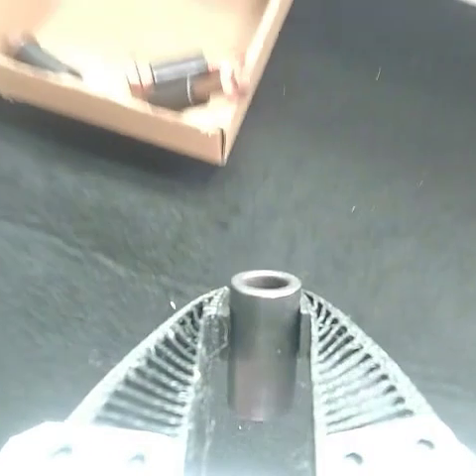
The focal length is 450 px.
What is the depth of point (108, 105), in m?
0.237
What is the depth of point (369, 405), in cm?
8.6
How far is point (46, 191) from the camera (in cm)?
24.1
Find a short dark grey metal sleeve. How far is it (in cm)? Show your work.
Position in the image: (264, 342)
Endpoints: (229, 344), (299, 346)
Span in pixels = sqrt((299 - 229)^2 + (346 - 344)^2) = 70 px
Real span: about 1.8 cm
Depth = focal length * real span / span in pixels = 450 * 1.8 / 70 = 11.6 cm
